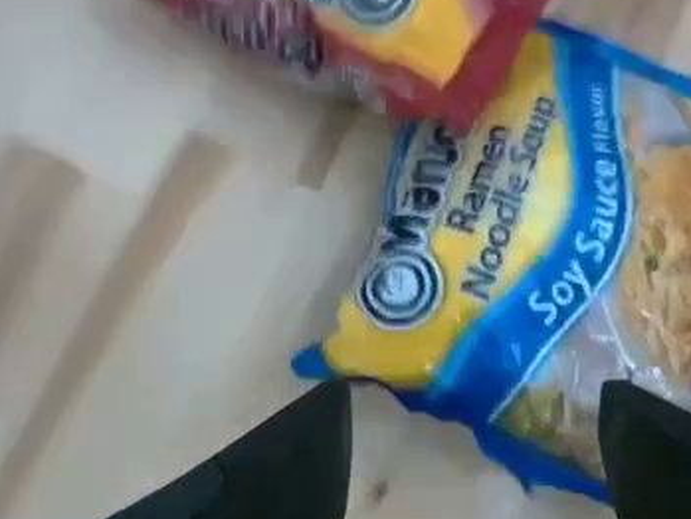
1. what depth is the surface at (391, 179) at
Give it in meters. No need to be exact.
0.20
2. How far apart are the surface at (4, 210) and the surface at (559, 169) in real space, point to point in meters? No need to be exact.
0.16
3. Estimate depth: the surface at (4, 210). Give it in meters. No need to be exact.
0.20
